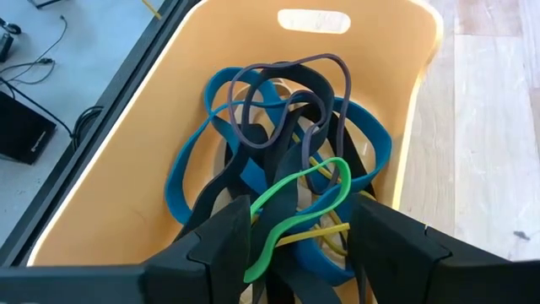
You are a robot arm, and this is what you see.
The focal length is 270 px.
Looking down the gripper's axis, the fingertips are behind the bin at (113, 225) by 2.3 centimeters.
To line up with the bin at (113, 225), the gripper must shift left.
